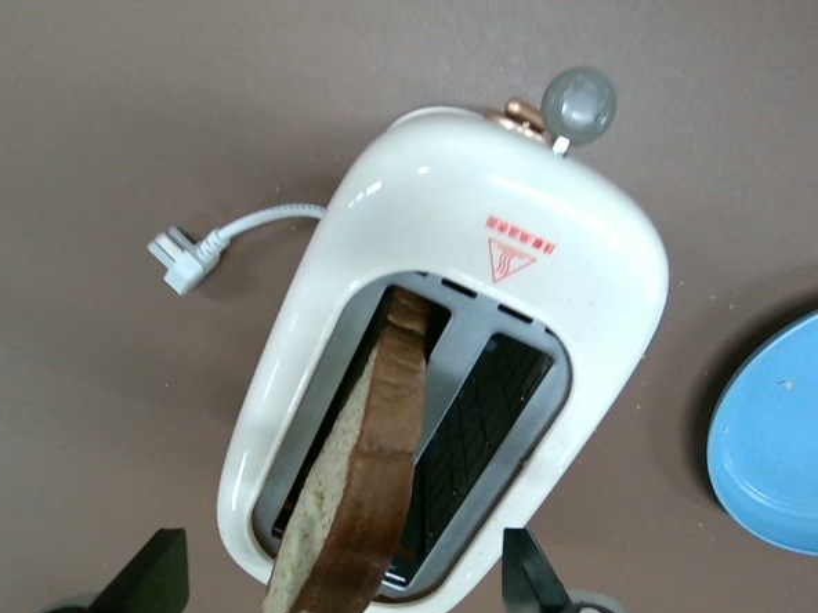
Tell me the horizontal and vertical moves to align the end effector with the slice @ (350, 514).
Right 0.2 cm and up 1.8 cm.
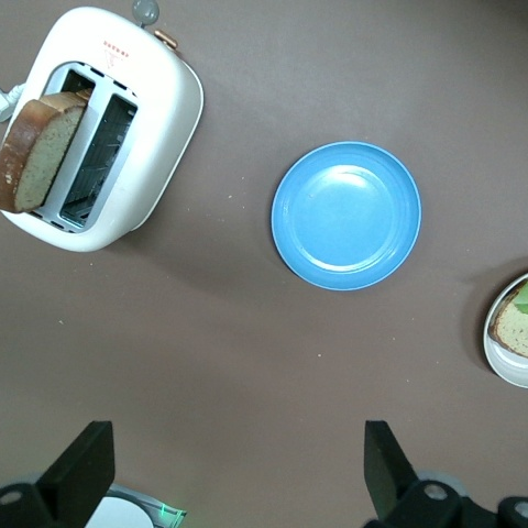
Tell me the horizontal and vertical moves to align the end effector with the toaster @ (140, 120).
Left 10.7 cm and up 17.8 cm.
